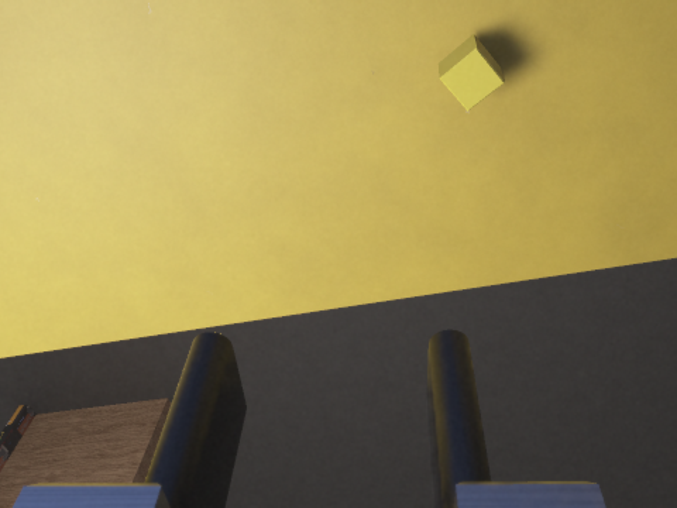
Estimate, in the real 3D scene, the distance from the spot at <169, 86> to the cube located at <470, 72>.
Answer:
0.203 m
Estimate, in the real 3D scene, the distance from the spot at <71, 33> to the spot at <150, 340>.
Answer:
1.588 m
Estimate, in the real 3D scene, the distance from the spot at <673, 483> to the spot at <650, 385>.
Answer:
0.529 m
Estimate, in the real 3D scene, the distance from the spot at <340, 208> to the spot at <268, 455>.
Answer:
1.889 m
How far off is the cube located at <470, 72> from whoever took this picture?
Answer:
0.364 m
Which of the two, the spot at <673, 483> or the spot at <71, 33>, is further from the camera?
Answer:
the spot at <673, 483>
